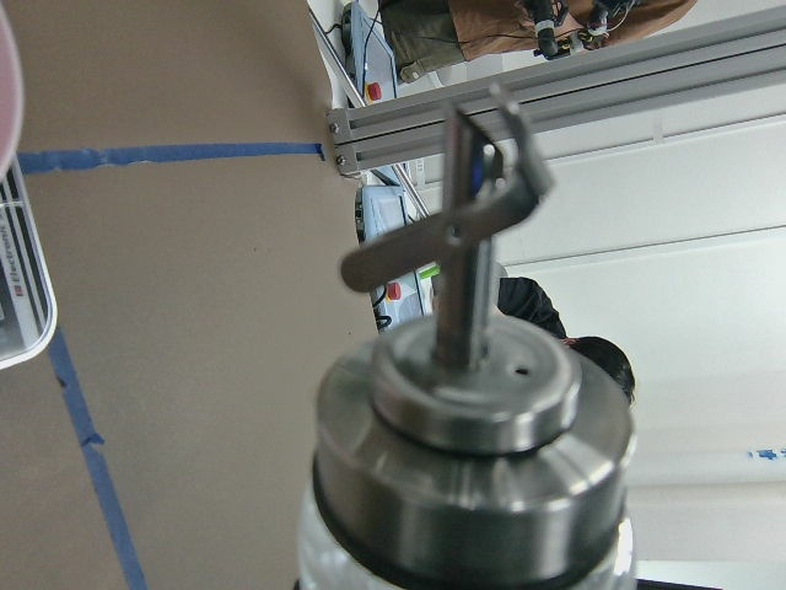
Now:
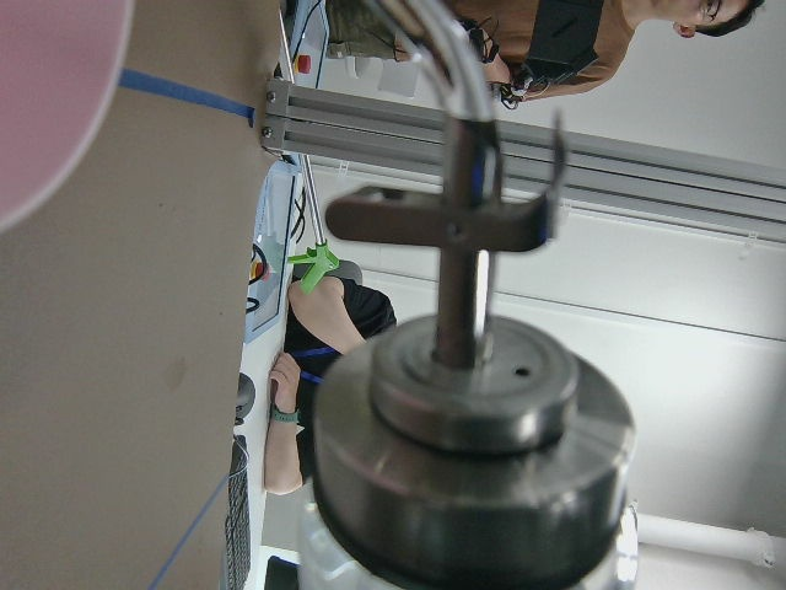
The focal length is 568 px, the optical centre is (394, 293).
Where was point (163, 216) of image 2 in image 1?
[261, 260]
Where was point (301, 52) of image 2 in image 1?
[368, 82]
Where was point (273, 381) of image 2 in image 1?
hidden
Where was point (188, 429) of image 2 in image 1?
hidden
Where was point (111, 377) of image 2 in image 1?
[255, 407]
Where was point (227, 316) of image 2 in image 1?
[357, 335]
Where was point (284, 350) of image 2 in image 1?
hidden
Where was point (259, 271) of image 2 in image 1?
[393, 292]
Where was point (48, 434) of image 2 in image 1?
[210, 463]
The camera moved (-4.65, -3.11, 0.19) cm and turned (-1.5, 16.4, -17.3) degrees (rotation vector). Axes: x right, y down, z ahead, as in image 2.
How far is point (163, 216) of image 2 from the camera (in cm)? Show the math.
In image 1: (261, 260)
Lens distortion: small
With the camera's turn undone = (261, 260) rotated by (1.5, -16.4, 17.3) degrees = (95, 171)
Shift in x = 95 − 163 = -68 px
Pixels from centre = 95 − 394 = -299 px
Depth = (focal length × move right − pixels from centre × move ahead) ÷ shift = (568 × (-4.65) − (-299) × 0.19) ÷ (-68) = (-2641.2 − (-56.81)) ÷ (-68) = -2584.39 ÷ (-68) = 38.0 cm
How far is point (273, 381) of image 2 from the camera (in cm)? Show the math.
In image 1: hidden, so can't triangulate
Estimated depth ≈ 126.4 cm
